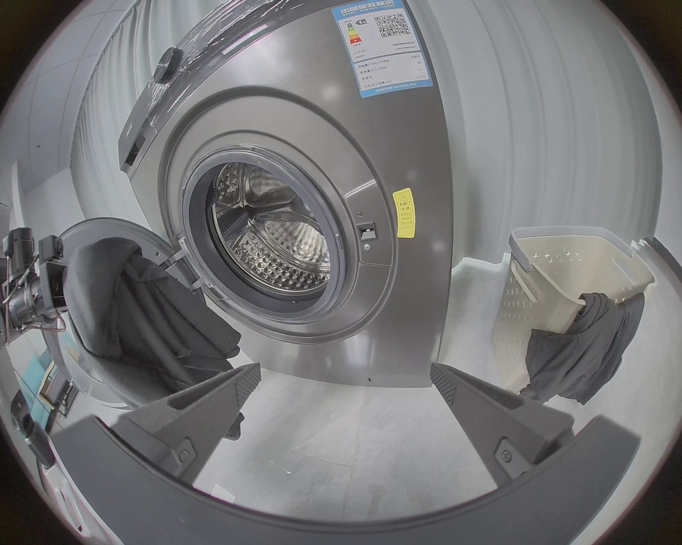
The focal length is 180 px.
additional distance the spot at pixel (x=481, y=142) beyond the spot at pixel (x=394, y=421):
10.9 cm
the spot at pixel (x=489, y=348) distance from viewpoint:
44.8 cm
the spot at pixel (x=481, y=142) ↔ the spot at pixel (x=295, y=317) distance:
85.8 cm
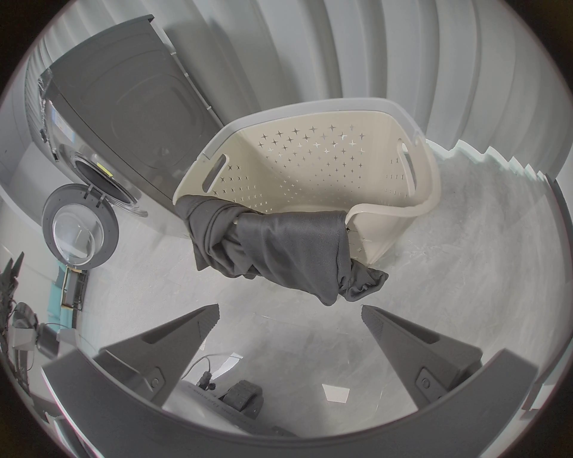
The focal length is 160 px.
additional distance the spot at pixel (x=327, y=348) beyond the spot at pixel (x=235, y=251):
11.2 cm
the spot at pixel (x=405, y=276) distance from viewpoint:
35.8 cm
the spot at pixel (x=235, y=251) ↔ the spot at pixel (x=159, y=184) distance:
33.8 cm
